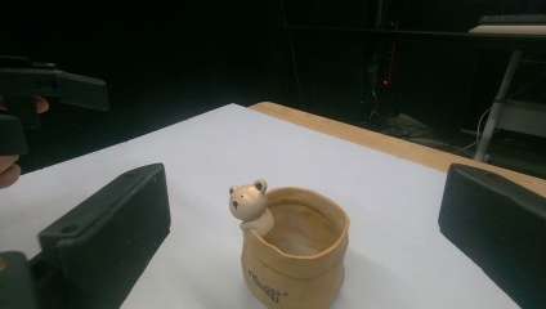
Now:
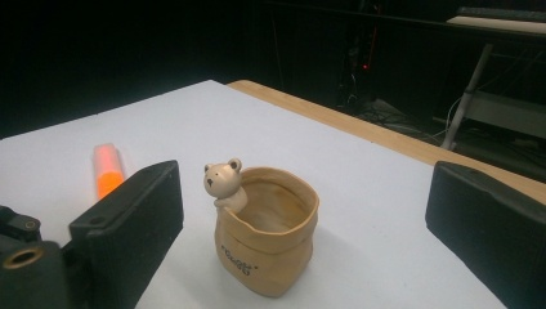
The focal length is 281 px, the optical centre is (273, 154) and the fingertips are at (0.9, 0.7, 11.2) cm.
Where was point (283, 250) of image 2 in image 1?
[314, 275]
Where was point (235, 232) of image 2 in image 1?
[262, 256]
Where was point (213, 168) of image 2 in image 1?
[238, 189]
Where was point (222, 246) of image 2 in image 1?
[249, 271]
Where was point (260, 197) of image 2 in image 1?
[287, 219]
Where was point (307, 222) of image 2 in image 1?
[337, 244]
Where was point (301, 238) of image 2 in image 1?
[332, 262]
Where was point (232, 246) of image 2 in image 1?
[259, 271]
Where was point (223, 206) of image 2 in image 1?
[249, 229]
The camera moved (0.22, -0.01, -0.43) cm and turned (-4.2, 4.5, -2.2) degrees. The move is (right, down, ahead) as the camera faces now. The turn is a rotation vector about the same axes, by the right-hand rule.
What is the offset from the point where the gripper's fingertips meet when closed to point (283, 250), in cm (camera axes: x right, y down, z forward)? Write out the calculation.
In image 1: (314, 275)
Lens distortion: small
Corrected for the turn = (314, 275) rotated by (4.2, -4.5, 2.2) degrees = (287, 251)
Disparity in x = 287 − 283 = 4 px, too small to triangulate
Depth by eye ≈ 19.2 cm
Right of the camera = (x − centre x) × depth ÷ focal length = (283 − 273) × 19.2 ÷ 281 = 0.7 cm
Down from the camera = (y − centre y) × depth ÷ focal length = (250 − 154) × 19.2 ÷ 281 = 6.6 cm
From the fingertips = (right, down, depth) − fingertips = (0.7, 6.6, 19.2) − (0.9, 0.7, 11.2) = (-0.2, 5.9, 8.0) cm
Between the fingers? no
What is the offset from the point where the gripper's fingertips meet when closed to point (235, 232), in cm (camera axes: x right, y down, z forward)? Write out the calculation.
In image 1: (262, 256)
Lens distortion: small
Corrected for the turn = (262, 256) rotated by (4.2, -4.5, 2.2) degrees = (237, 233)
Disparity in x = 237 − 235 = 2 px, too small to triangulate
Depth by eye ≈ 19.7 cm
Right of the camera = (x − centre x) × depth ÷ focal length = (235 − 273) × 19.7 ÷ 281 = -2.7 cm
Down from the camera = (y − centre y) × depth ÷ focal length = (232 − 154) × 19.7 ÷ 281 = 5.5 cm
From the fingertips = (right, down, depth) − fingertips = (-2.7, 5.5, 19.7) − (0.9, 0.7, 11.2) = (-3.6, 4.8, 8.5) cm
Between the fingers? no
